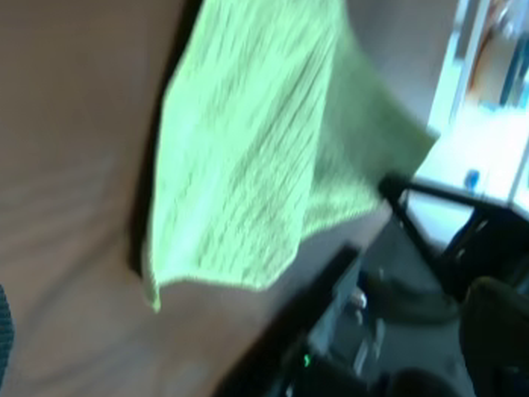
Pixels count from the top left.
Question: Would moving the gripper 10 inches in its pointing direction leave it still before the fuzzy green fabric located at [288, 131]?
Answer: nope

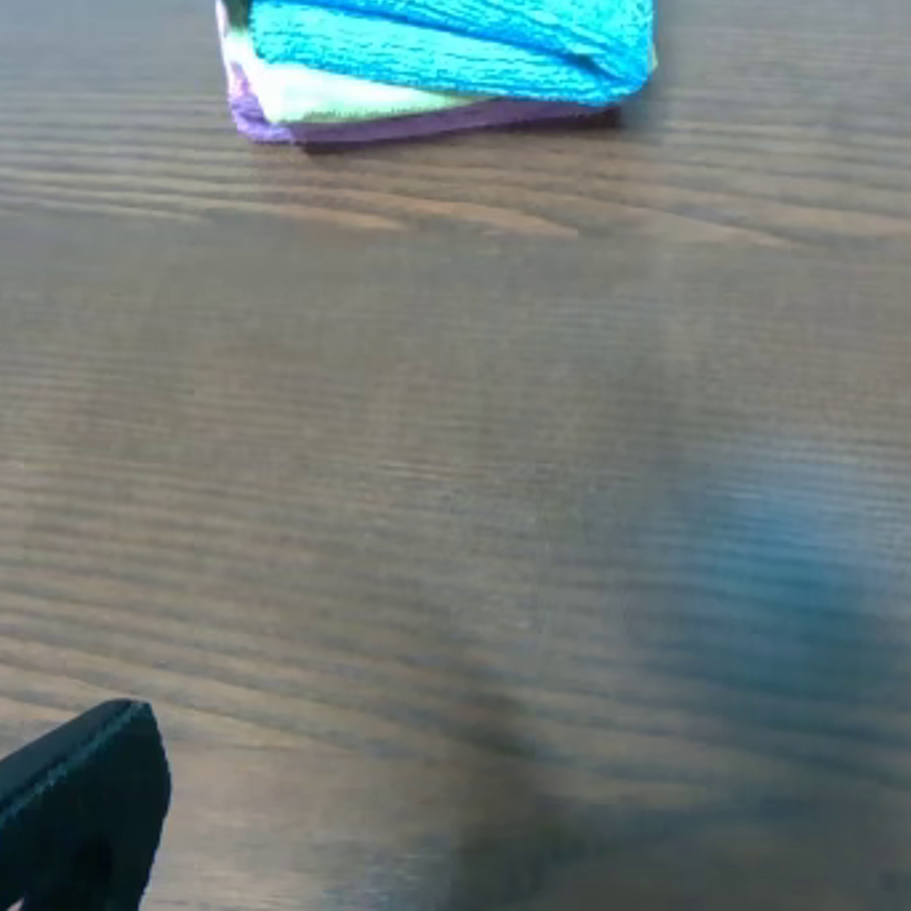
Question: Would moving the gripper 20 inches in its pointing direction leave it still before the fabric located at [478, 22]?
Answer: nope

